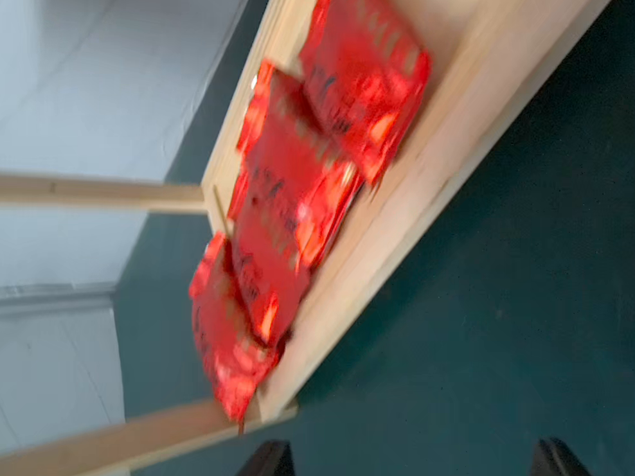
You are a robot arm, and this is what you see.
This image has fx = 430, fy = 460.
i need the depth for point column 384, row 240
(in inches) 7.0
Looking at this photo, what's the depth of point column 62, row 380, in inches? 27.9
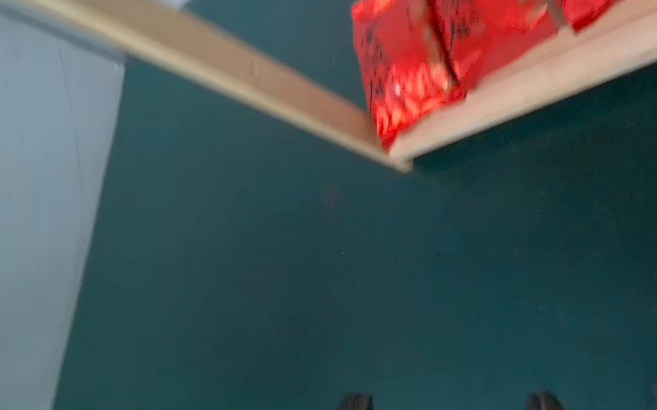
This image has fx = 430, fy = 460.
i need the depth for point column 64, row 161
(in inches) 25.7
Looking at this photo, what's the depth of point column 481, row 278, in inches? 8.9
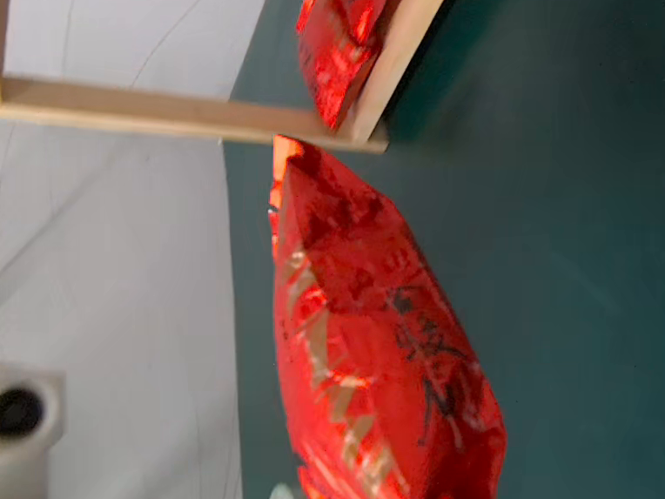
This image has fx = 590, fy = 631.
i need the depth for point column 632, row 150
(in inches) 7.8
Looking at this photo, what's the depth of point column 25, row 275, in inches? 30.7
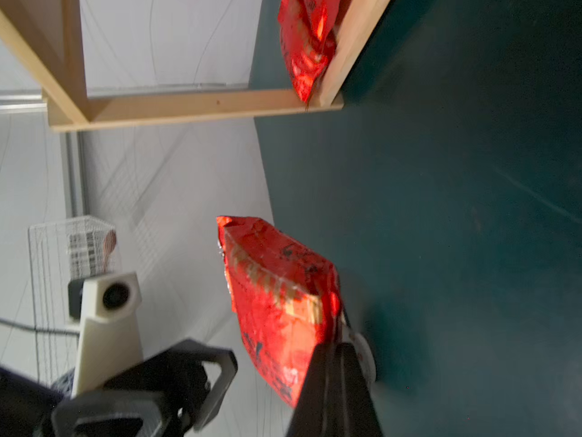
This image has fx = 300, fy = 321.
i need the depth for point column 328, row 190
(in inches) 14.1
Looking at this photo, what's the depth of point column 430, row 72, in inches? 6.9
